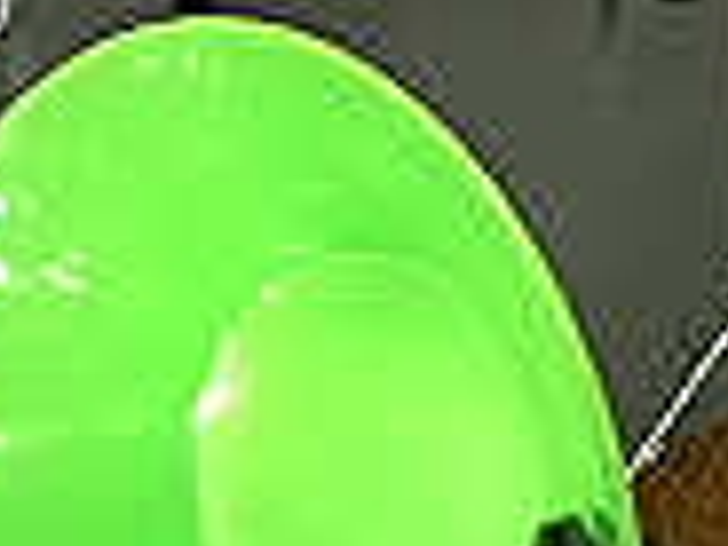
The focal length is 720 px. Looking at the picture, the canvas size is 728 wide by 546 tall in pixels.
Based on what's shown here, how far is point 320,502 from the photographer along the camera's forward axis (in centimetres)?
17.3

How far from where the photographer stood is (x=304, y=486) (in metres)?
0.175

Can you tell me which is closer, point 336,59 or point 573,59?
point 336,59

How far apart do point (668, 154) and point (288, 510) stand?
12.15 inches

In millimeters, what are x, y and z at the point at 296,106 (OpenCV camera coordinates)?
(-14, -35, 152)

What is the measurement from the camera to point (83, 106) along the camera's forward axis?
167 mm

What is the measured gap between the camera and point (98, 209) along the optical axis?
0.595 ft

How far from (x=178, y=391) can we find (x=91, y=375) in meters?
0.021

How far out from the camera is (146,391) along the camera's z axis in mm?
193

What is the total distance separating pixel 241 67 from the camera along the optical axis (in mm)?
152

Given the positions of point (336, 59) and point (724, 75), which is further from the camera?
point (724, 75)

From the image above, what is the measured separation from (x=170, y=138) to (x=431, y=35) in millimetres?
324

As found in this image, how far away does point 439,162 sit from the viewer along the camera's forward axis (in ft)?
0.424

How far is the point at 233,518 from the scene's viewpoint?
0.606 feet

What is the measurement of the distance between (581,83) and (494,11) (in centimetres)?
7.6

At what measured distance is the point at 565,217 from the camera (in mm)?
406

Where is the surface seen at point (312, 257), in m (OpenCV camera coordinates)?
(-0.012, -0.004, 0.180)

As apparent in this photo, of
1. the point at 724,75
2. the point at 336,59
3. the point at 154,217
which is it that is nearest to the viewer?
the point at 336,59

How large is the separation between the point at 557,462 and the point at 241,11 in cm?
53.2

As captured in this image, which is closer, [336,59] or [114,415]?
[336,59]

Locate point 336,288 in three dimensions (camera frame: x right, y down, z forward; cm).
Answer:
(-0.6, 0.4, 17.7)

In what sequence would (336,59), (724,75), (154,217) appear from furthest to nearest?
(724,75) → (154,217) → (336,59)

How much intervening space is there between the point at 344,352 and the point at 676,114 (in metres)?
0.302
